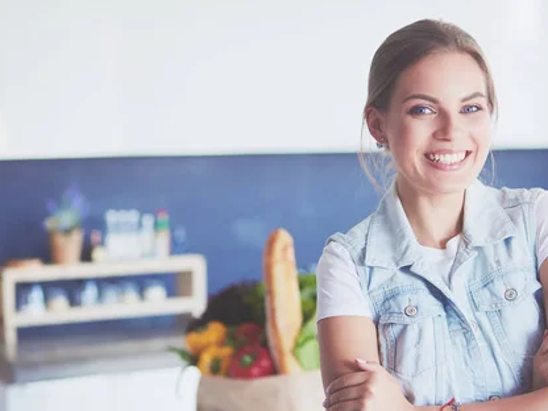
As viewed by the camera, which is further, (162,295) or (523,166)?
(523,166)

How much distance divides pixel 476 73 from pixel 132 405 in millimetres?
1976

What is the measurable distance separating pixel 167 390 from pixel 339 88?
111 cm

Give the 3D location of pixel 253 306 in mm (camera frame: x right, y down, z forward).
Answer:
(-38, 189, 2012)

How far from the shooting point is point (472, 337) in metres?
1.39

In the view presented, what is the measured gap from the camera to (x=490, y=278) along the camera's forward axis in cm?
142

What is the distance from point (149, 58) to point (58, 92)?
29cm

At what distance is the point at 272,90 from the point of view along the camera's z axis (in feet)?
11.1

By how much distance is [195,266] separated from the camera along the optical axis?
11.4ft

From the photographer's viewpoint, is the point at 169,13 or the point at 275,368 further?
the point at 169,13

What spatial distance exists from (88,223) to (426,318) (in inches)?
93.6

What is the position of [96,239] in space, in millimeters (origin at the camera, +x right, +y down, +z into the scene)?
(-574, 109, 3486)

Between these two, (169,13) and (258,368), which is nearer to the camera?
(258,368)

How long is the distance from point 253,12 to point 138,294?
1006 millimetres

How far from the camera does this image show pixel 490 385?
138 centimetres

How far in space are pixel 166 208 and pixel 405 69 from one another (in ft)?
7.81

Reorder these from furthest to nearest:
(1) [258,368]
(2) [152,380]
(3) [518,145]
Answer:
(3) [518,145]
(2) [152,380]
(1) [258,368]

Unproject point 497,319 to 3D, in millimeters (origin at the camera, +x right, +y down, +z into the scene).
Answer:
(292, 149, 1400)

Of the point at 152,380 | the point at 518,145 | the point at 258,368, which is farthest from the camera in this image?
the point at 518,145

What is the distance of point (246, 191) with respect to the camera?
3.86 m

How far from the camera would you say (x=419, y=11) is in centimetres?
359

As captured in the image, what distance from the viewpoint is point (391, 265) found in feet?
4.70

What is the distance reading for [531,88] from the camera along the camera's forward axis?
146 inches
